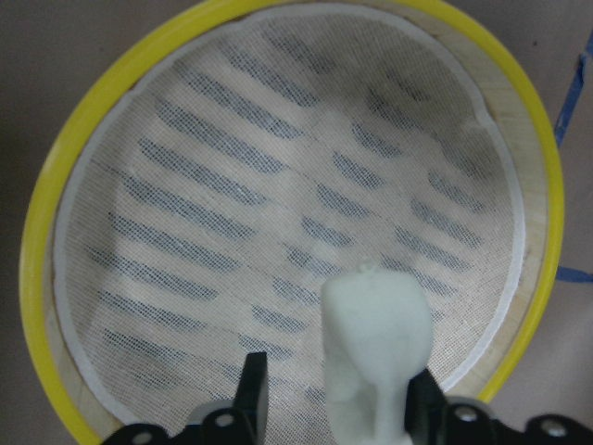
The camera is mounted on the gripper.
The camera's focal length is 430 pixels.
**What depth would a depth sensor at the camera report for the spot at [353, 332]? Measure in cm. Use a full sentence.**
The camera sees the spot at [353, 332] at a depth of 15.4 cm.

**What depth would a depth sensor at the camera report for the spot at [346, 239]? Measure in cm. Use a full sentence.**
The camera sees the spot at [346, 239] at a depth of 22.0 cm.

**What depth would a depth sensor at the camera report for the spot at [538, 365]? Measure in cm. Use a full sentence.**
The camera sees the spot at [538, 365] at a depth of 32.1 cm.

